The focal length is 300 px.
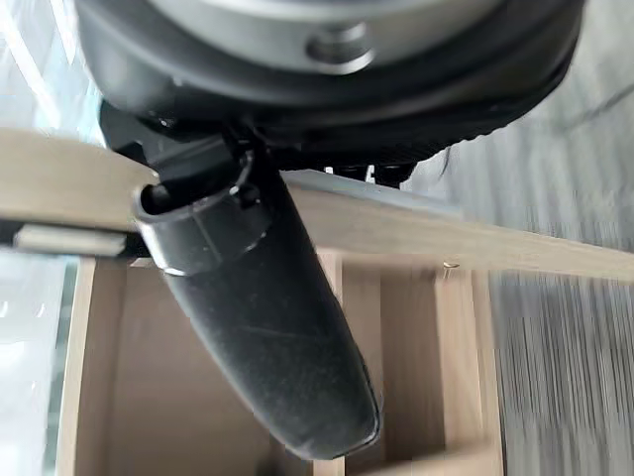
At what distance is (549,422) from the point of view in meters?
0.611

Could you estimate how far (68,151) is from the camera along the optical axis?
0.072 metres

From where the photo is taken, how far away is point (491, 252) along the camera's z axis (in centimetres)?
16.2

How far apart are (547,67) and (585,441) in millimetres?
816

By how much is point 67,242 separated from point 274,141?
6.2 centimetres

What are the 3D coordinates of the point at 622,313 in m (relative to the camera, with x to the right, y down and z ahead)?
(0.579, 0.123, 0.560)

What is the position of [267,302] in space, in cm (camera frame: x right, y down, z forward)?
(-1.0, 1.1, 6.3)

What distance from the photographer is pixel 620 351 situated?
0.555 m

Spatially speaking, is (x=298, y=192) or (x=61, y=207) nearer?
(x=61, y=207)

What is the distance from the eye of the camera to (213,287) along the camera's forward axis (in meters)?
0.060

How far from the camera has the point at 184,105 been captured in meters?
0.051

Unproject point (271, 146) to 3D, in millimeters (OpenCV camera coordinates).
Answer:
(-9, -22, 64)

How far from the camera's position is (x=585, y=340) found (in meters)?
0.595

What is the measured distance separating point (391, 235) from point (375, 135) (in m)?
0.066

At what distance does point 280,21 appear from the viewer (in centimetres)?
4.1

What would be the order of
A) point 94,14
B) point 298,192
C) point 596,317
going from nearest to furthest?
point 94,14, point 298,192, point 596,317

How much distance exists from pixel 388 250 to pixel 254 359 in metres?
0.076

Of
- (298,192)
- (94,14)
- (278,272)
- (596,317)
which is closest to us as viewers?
(94,14)

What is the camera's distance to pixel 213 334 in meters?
0.065

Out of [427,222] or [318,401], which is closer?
[318,401]

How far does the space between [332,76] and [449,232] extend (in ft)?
0.319

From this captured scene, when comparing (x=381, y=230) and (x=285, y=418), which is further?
(x=381, y=230)

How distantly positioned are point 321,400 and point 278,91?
7.1cm
